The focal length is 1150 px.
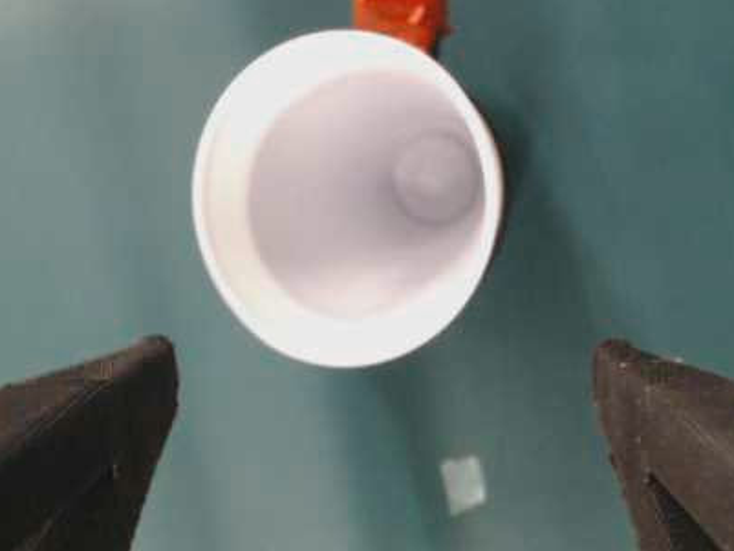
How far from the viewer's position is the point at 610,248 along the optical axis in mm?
362

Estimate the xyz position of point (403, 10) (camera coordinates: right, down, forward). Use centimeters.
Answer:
(1.0, -6.9, 30.2)

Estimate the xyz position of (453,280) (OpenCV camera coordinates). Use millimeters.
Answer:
(23, 2, 309)

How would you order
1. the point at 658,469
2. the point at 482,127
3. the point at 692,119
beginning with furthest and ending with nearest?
the point at 692,119 > the point at 482,127 > the point at 658,469

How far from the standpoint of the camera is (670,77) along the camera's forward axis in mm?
358

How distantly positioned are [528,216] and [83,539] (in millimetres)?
276

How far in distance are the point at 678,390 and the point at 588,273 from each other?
0.881 feet

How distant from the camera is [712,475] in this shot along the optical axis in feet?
0.275

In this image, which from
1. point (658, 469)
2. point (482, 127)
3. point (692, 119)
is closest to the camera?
point (658, 469)

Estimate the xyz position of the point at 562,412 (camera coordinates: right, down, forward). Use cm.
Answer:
(6.3, 4.4, 36.5)

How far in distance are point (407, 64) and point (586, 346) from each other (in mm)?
125

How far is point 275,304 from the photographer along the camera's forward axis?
0.305 metres

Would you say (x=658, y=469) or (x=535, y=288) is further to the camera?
(x=535, y=288)

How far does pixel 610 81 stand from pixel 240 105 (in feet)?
0.423

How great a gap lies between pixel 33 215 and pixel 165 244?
0.045 m

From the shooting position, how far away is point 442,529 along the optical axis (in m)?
0.371

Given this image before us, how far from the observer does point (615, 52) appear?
36.0 cm

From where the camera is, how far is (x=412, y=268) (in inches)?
13.37

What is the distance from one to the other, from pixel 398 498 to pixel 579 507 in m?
0.059

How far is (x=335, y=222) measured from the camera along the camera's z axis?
34.0 cm

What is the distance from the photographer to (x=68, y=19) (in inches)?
15.01

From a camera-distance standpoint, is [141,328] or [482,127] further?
[141,328]

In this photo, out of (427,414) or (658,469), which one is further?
(427,414)
